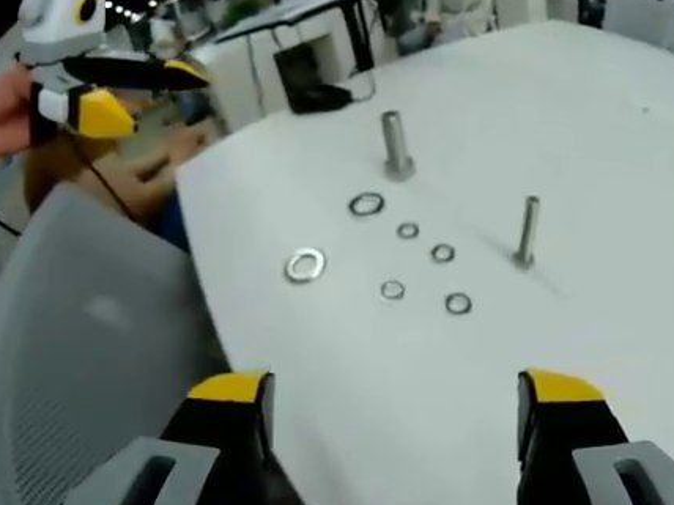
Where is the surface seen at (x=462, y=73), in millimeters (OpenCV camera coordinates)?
(211, -312, 490)

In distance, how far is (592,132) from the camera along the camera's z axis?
0.291 m

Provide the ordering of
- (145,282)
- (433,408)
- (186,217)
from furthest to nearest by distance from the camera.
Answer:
(186,217)
(145,282)
(433,408)

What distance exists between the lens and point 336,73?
2066mm

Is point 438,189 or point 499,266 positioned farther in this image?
point 438,189

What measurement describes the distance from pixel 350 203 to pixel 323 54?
220.0cm

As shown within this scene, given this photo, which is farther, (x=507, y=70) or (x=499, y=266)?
(x=507, y=70)

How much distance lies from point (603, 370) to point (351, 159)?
1.063ft

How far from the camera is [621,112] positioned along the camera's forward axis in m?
0.304

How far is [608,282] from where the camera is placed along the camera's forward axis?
0.587ft

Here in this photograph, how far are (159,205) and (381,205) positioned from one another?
0.546 m

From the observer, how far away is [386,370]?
0.649 feet

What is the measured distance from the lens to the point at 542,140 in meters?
0.305

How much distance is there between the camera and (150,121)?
4056 mm

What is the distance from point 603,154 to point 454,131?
0.593 feet

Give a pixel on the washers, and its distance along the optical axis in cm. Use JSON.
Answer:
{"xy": [366, 205], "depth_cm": 31.1}

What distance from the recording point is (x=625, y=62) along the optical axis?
418 millimetres

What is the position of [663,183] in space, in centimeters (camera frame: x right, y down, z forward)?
(32.6, -6.4, 21.0)
